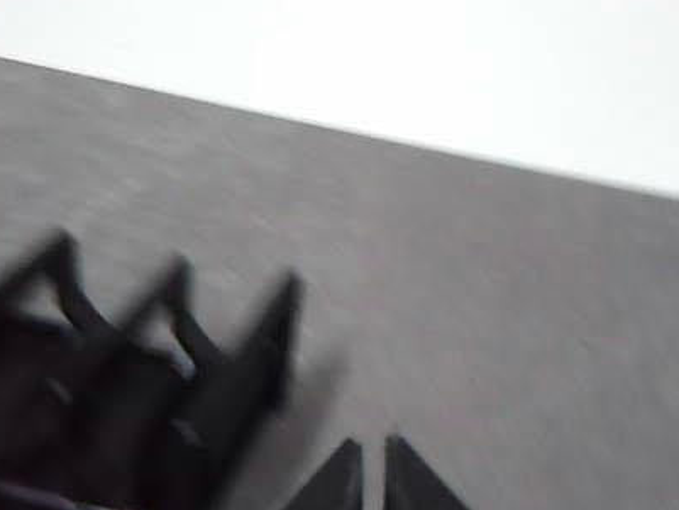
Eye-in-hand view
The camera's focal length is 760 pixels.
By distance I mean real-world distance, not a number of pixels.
Query: How far is pixel (34, 63) located from pixel (85, 43)?
Result: 6.4 cm
Query: How far is pixel (486, 238) located from pixel (198, 356)?
Result: 28.5 cm
Query: How far is pixel (224, 126) located from pixel (561, 244)?
Result: 32.3 cm
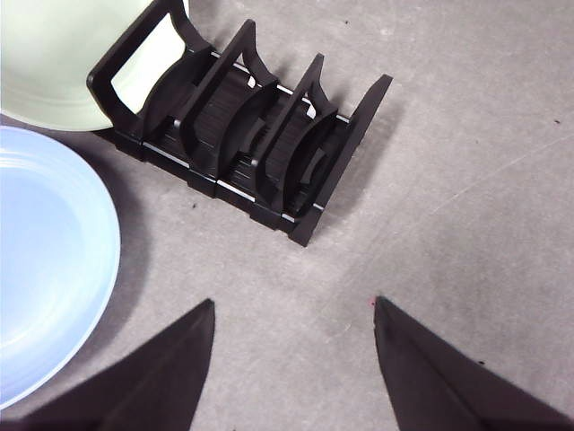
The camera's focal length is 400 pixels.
Query: How far is pixel (385, 65) located from pixel (413, 105)?
Result: 5.1 cm
Query: How far is pixel (386, 32) located from pixel (28, 48)?
Result: 31.5 cm
Query: How far is pixel (435, 413) located from pixel (504, 73)?
Result: 41.5 cm
